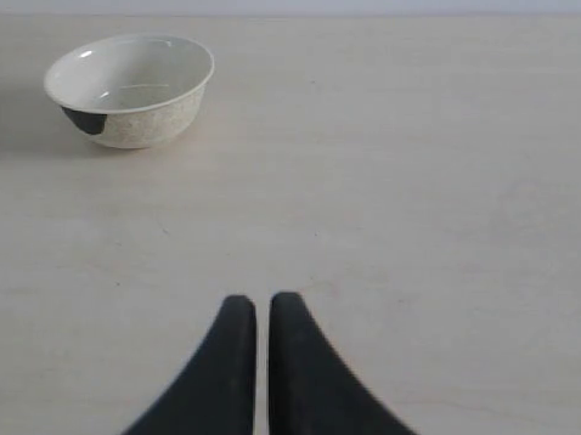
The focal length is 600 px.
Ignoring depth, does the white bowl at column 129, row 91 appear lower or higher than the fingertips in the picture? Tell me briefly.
In the picture, the white bowl at column 129, row 91 appears higher than the fingertips.
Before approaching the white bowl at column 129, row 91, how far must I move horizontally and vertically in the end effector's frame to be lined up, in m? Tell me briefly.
Shift 0.108 metres to the left and 0.036 metres down.
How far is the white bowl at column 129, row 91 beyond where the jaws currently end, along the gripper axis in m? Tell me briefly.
About 0.396 metres along the axis.
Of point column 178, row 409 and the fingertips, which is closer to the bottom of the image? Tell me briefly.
Point column 178, row 409 is nearer the bottom of the image than the fingertips.
